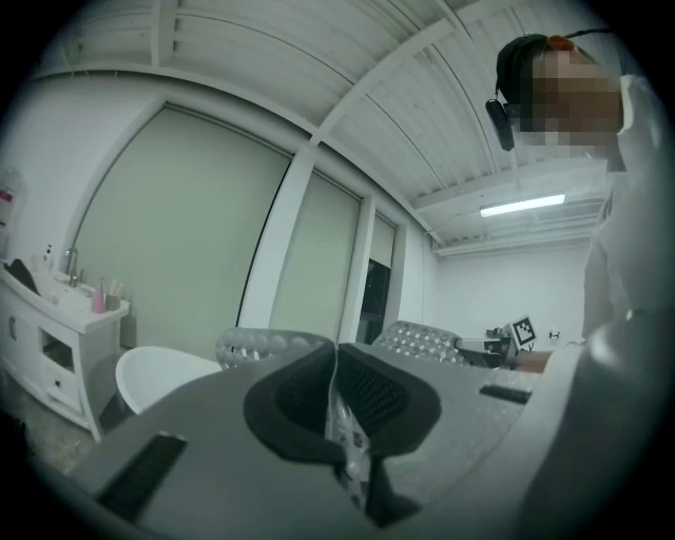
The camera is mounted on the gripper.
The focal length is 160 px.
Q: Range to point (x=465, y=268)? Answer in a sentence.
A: The z-distance from the camera to point (x=465, y=268) is 282.5 centimeters.
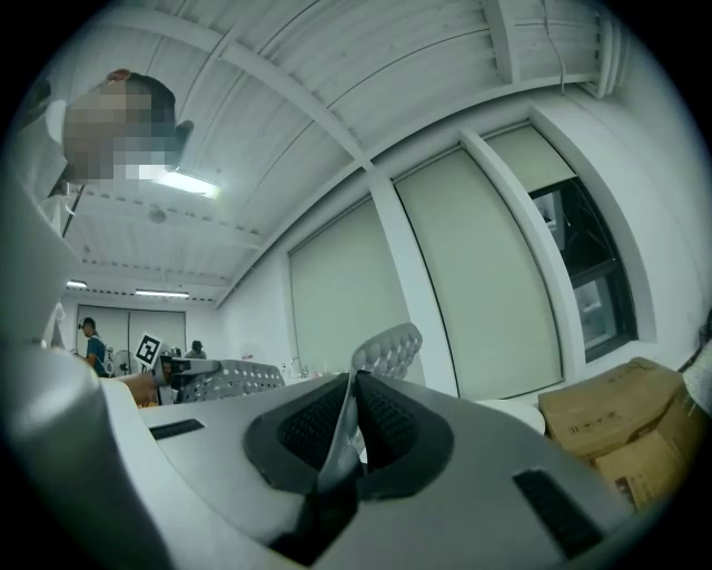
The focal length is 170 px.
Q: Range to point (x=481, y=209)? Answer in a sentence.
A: The z-distance from the camera to point (x=481, y=209) is 116.3 centimeters.
